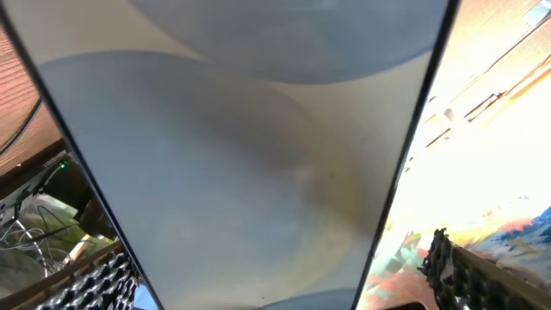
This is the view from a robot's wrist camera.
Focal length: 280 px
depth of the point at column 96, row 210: 41.2 centimetres
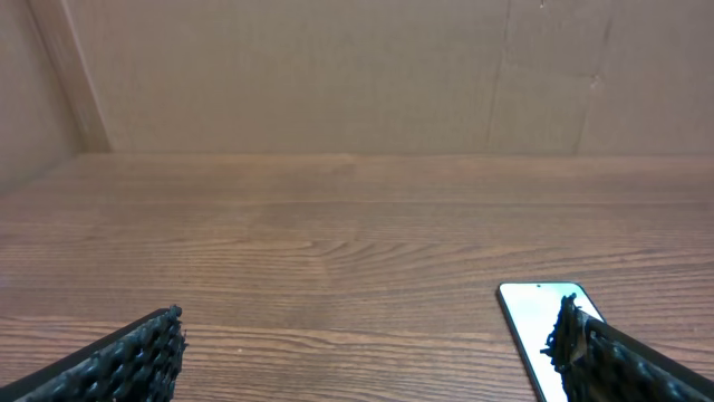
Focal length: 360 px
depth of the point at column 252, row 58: 56.7 centimetres
